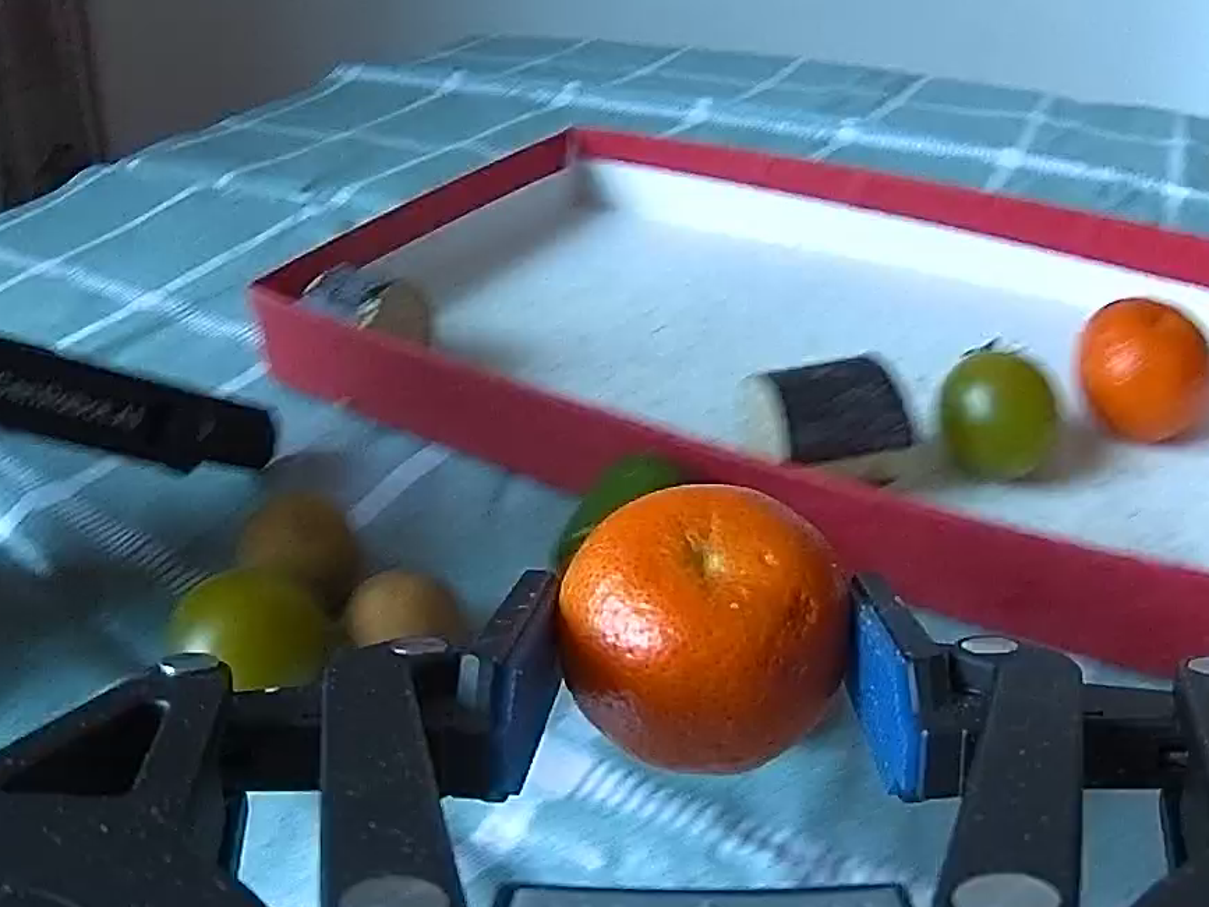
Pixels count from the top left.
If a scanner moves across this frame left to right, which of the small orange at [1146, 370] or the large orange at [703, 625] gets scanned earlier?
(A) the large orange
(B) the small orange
A
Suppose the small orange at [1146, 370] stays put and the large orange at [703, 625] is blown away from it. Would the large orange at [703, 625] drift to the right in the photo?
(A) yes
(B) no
B
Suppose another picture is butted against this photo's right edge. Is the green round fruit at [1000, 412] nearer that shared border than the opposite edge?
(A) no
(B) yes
B
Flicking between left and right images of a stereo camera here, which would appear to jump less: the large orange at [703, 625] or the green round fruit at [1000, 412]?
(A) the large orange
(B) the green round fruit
B
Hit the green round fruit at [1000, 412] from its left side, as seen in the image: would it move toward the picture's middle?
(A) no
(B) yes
A
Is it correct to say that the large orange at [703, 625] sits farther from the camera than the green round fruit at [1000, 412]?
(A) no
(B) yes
A
